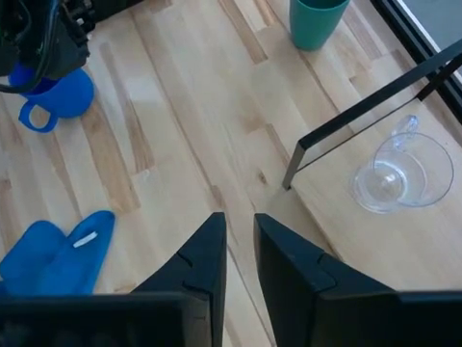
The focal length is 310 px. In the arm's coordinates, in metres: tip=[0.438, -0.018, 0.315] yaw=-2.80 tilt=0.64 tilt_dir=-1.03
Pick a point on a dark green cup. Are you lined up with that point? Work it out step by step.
Dark green cup: pixel (316, 14)
Where the gripper would land, going straight down: (261, 250)
Error right in the image ~ 0.079 m
Error up in the image ~ 0.283 m
Image right, in the arm's axes = (cos(yaw), sin(yaw)) = (cos(-2.80), sin(-2.80)) = (-0.942, -0.335)
Image up, in the arm's axes = (-sin(yaw), cos(yaw)) = (0.335, -0.942)
Move = error right * image right + error up * image up = 0.079 * (-0.942, -0.335) + 0.283 * (0.335, -0.942) = (0.020, -0.293) m
New position = tip + move = (0.438, -0.018) + (0.020, -0.293) = (0.458, -0.311) m
Distance to move = sqrt(0.020**2 + (-0.293)**2) = 0.294 m
Lined up (within 0.02 m)? 0.294 >= 0.02, so no
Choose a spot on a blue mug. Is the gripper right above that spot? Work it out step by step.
Blue mug: pixel (63, 95)
Where the gripper would land, going straight down: (261, 250)
Error right in the image ~ -0.265 m
Error up in the image ~ 0.207 m
Image right, in the arm's axes = (cos(yaw), sin(yaw)) = (cos(-2.80), sin(-2.80)) = (-0.942, -0.335)
Image up, in the arm's axes = (-sin(yaw), cos(yaw)) = (0.335, -0.942)
Move = error right * image right + error up * image up = -0.265 * (-0.942, -0.335) + 0.207 * (0.335, -0.942) = (0.319, -0.106) m
New position = tip + move = (0.438, -0.018) + (0.319, -0.106) = (0.757, -0.124) m
Distance to move = sqrt(0.319**2 + (-0.106)**2) = 0.336 m
Lined up (within 0.02 m)? 0.336 >= 0.02, so no
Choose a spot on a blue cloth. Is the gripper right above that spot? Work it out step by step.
Blue cloth: pixel (46, 268)
Where the gripper would land, going straight down: (261, 250)
Error right in the image ~ -0.286 m
Error up in the image ~ -0.025 m
Image right, in the arm's axes = (cos(yaw), sin(yaw)) = (cos(-2.80), sin(-2.80)) = (-0.942, -0.335)
Image up, in the arm's axes = (-sin(yaw), cos(yaw)) = (0.335, -0.942)
Move = error right * image right + error up * image up = -0.286 * (-0.942, -0.335) + (-0.025) * (0.335, -0.942) = (0.261, 0.119) m
New position = tip + move = (0.438, -0.018) + (0.261, 0.119) = (0.699, 0.101) m
Distance to move = sqrt(0.261**2 + 0.119**2) = 0.287 m
Lined up (within 0.02 m)? 0.287 >= 0.02, so no
